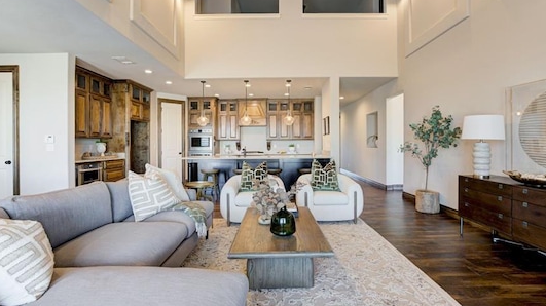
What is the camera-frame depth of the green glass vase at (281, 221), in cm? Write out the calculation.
Edges: (283, 206), (283, 236)
Physical size across the line of sight ≈ 25.8 cm
Size in pixels = 236 - 206 = 30 px
Focal length ≈ 270 px
Distance from the camera = focal length × physical size / size in pixels = 270 × 25.8 / 30 = 232.2 cm
